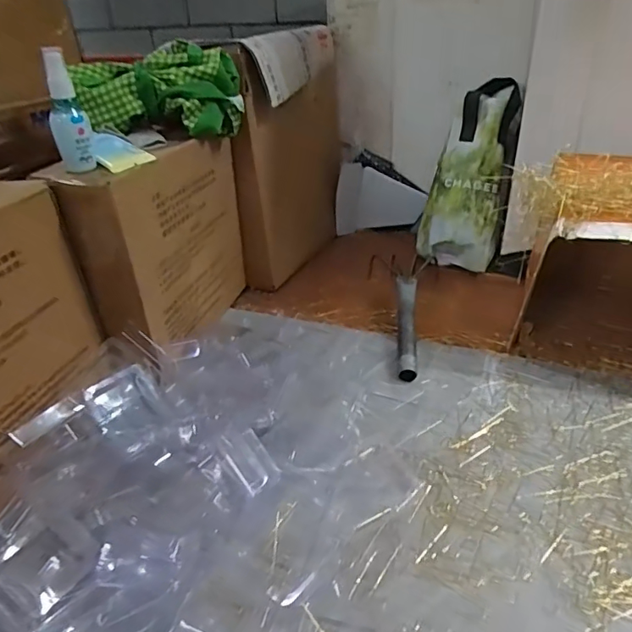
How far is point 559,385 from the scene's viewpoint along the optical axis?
63.9 cm

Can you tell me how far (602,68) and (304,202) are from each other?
508 mm

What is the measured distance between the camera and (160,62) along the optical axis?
0.652 m

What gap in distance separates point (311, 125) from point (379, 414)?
559mm

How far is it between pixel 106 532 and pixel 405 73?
2.951ft

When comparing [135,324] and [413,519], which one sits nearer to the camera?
[413,519]

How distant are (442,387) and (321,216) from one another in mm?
493

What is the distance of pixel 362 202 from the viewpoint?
3.466 ft

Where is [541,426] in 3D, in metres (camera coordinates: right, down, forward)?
(0.257, 0.126, 0.580)

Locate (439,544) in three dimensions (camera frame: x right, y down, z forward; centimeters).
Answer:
(11.2, 20.8, 46.5)

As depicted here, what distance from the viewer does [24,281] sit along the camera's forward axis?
517 mm

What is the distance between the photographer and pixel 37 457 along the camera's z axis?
0.518 meters

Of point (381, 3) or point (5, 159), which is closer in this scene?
point (5, 159)

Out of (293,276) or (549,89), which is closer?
(549,89)

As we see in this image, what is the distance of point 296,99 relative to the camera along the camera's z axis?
2.786 feet

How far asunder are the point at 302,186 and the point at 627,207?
523 mm

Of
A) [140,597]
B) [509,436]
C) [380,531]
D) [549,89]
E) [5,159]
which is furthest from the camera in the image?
[549,89]

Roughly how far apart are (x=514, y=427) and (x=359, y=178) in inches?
24.31

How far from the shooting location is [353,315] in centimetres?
80.9

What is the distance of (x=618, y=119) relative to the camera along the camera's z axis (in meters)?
0.771

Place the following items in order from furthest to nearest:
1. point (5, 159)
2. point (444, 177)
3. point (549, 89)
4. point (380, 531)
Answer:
point (444, 177) → point (549, 89) → point (5, 159) → point (380, 531)

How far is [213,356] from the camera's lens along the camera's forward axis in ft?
1.998

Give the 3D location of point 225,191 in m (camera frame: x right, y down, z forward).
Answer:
(-0.136, -0.187, 0.766)
